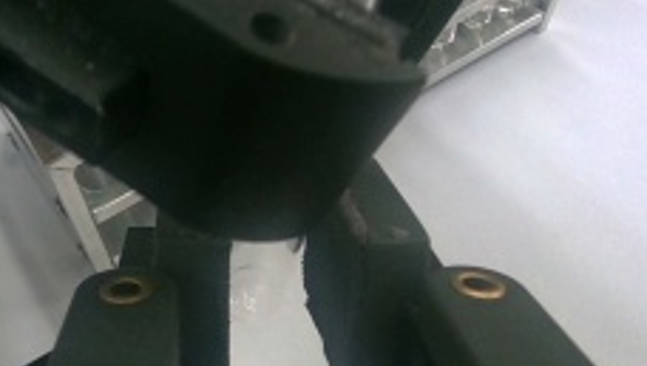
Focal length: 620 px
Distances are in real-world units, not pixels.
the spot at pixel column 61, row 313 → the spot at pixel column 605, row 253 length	20.3 cm.
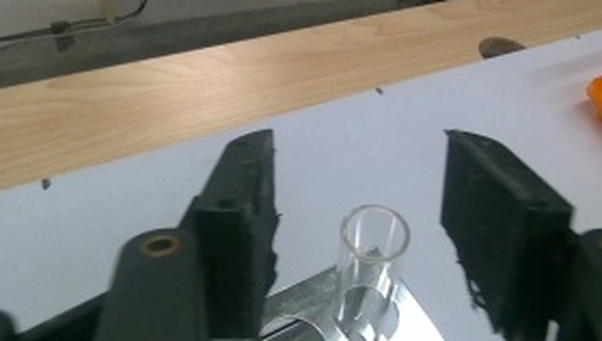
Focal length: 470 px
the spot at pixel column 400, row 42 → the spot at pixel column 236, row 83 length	14.4 cm.
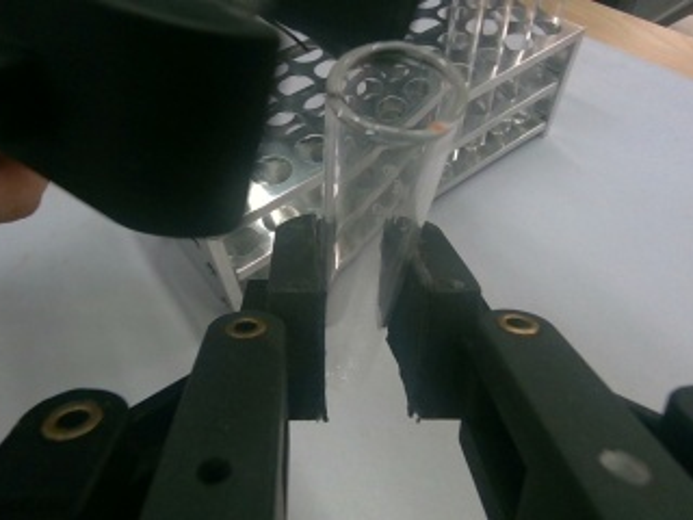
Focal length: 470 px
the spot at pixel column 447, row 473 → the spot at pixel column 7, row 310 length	24.7 cm.
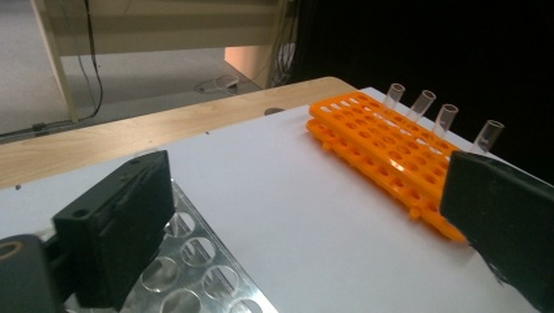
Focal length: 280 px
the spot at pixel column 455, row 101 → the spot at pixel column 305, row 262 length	104.6 cm.
